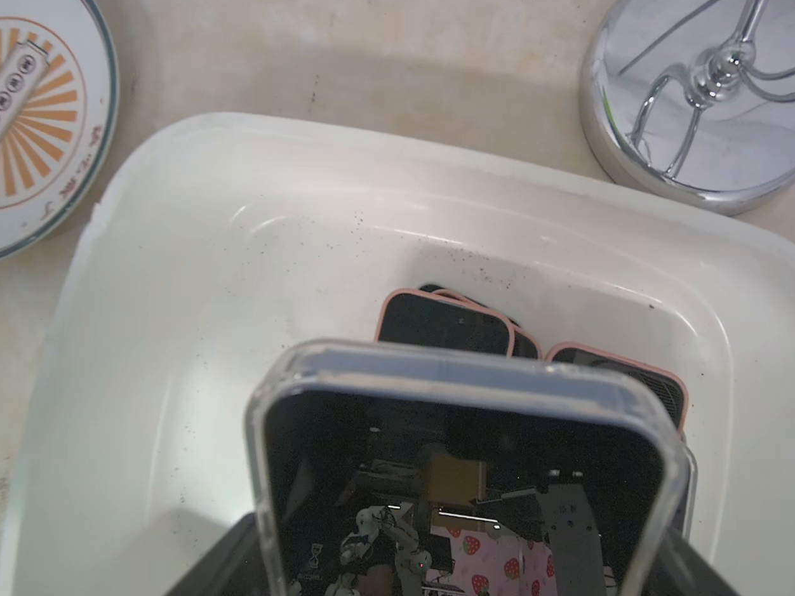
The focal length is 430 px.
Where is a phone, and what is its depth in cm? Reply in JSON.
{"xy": [423, 318], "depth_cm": 22.4}
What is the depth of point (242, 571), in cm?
6.7
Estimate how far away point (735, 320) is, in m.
0.232
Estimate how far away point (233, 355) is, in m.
0.262
